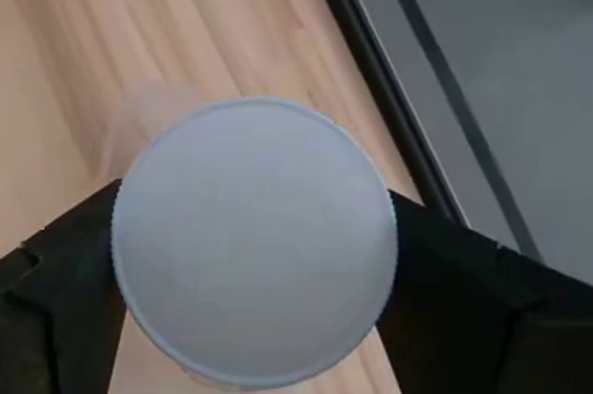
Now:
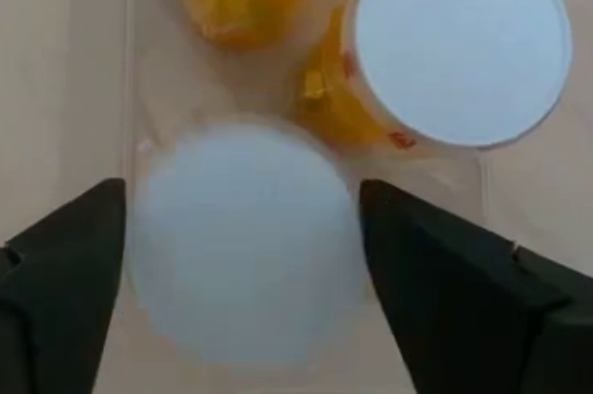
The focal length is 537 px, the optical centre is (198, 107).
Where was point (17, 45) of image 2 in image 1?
[33, 221]
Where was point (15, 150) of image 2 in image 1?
hidden
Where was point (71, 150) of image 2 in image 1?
hidden
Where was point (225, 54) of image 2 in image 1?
hidden
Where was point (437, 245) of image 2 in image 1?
on the gripper
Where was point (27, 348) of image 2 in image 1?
on the gripper
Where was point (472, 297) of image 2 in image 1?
on the gripper
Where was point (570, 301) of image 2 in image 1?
on the gripper
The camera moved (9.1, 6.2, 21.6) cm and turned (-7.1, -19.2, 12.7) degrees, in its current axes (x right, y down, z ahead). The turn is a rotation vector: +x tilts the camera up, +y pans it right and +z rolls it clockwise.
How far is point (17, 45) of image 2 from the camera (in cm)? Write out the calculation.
Match in image 1: (33, 221)
Lens distortion: small
Corrected for the turn = (33, 221) rotated by (7.1, 19.2, -12.7) degrees = (238, 162)
Disparity in x = 238 - 17 = 221 px
Pixels from centre = 238 - 198 = 40 px
Depth = (focal length × move right - pixels from centre × move ahead) / disparity = (537 × 9.1 - 40 × 21.6) / 221 = (4886.7 - 864) / 221 = 4022.7 / 221 = 18.2 cm
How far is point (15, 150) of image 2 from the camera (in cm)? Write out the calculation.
Match in image 1: hidden, so can't triangulate
Estimated depth ≈ 17.6 cm
